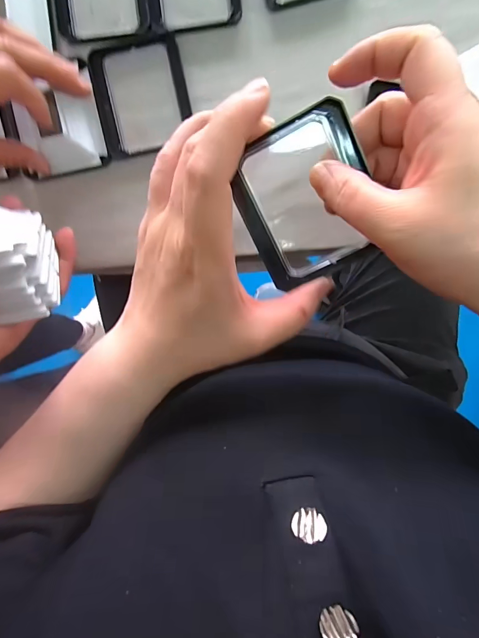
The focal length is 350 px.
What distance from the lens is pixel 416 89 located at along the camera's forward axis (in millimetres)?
140

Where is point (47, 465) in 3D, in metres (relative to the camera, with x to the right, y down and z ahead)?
(-0.116, 0.090, 0.217)

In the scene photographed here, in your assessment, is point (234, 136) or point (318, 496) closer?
point (234, 136)

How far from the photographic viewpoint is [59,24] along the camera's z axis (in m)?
0.26

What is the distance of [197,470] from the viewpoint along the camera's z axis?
0.19 meters

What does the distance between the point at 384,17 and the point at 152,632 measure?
0.39 meters

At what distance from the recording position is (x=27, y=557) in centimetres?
18.5

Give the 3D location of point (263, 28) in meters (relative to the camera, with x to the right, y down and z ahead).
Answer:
(0.019, -0.218, 0.254)

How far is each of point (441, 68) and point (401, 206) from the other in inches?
2.12

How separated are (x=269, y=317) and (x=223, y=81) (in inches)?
7.78

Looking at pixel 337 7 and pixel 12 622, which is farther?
pixel 337 7

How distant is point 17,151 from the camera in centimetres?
25.5

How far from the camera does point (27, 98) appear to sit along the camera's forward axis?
0.23 meters

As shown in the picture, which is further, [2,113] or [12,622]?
[2,113]

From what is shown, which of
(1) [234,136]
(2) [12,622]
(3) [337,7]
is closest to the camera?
(1) [234,136]

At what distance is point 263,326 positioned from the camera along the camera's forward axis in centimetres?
17.4

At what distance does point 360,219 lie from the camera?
5.94 inches

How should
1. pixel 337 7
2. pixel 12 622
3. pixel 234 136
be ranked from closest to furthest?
pixel 234 136 → pixel 12 622 → pixel 337 7

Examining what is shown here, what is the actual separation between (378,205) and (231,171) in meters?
0.06

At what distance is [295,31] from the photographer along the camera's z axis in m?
0.26

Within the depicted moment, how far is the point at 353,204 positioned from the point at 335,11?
20.6 cm

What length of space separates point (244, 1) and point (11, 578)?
384 millimetres

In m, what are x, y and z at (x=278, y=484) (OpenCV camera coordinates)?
(0.019, 0.077, 0.161)
